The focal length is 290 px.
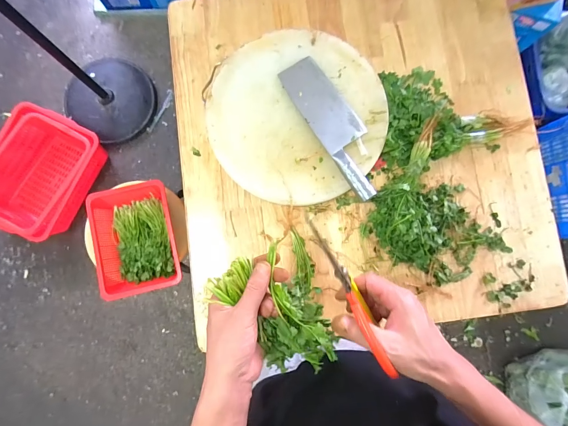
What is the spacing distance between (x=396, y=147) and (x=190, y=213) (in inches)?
17.76

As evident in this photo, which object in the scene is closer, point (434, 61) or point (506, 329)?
point (434, 61)

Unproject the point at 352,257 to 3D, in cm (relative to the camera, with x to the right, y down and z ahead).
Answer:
(14.3, 9.2, 60.9)

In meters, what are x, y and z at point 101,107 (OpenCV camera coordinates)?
(-0.811, -0.471, 1.305)

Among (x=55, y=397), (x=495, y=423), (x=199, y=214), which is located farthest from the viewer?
(x=55, y=397)

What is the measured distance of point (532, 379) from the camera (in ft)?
3.822

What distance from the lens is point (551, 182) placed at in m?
1.155

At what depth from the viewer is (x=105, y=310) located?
1.313 meters

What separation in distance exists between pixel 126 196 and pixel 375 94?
749 millimetres

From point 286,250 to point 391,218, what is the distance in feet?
0.726

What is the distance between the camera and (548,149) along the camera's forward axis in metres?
1.145

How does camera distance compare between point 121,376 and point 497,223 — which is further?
point 121,376

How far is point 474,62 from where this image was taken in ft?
2.211

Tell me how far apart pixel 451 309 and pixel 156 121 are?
4.444 ft

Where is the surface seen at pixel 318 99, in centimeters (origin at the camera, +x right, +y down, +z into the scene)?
(7.1, -23.3, 59.9)

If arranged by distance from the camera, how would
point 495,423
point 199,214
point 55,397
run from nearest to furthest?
1. point 495,423
2. point 199,214
3. point 55,397

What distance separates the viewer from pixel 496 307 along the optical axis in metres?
0.601

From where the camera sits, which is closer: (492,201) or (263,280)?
(263,280)

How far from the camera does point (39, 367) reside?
49.90 inches

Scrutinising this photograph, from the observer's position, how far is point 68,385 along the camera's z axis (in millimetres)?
1257

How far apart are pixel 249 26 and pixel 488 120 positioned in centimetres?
55.8

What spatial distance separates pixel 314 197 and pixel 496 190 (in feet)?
1.316

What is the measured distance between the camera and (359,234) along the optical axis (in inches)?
24.16
